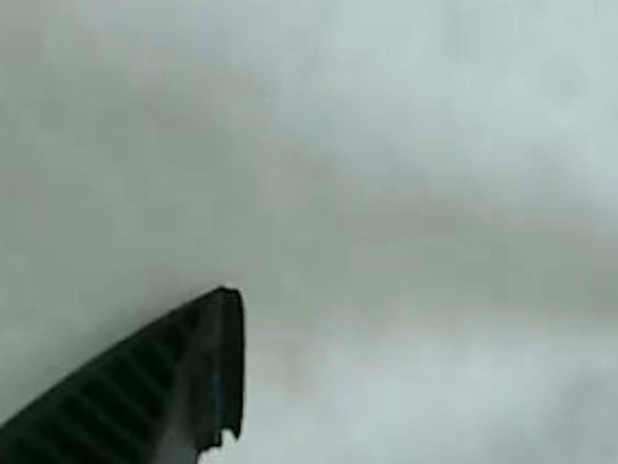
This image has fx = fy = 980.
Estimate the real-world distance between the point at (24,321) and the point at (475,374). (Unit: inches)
2.4 in.

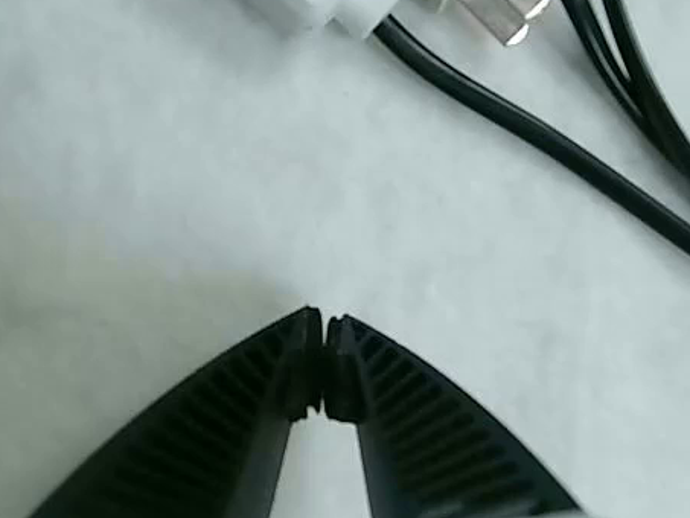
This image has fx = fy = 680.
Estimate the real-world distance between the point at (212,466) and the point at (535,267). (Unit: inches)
3.4 in.

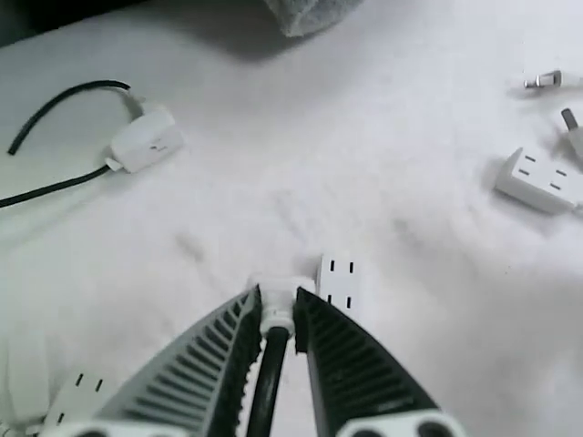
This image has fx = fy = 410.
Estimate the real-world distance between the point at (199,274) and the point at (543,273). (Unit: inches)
9.0 in.

